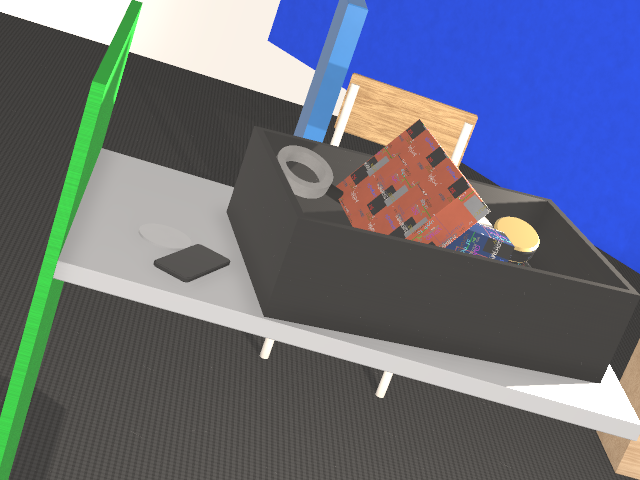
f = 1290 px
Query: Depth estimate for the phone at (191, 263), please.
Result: ~2.04 meters.
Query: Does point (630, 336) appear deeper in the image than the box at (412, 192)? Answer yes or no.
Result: Yes.
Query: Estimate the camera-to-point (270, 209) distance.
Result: ~2.05 meters.
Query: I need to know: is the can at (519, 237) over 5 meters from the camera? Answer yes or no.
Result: No.
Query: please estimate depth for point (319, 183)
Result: ~2.19 meters.
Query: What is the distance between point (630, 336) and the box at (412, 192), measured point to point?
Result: ~3.34 meters.
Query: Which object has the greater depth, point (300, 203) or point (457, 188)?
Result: Point (300, 203).
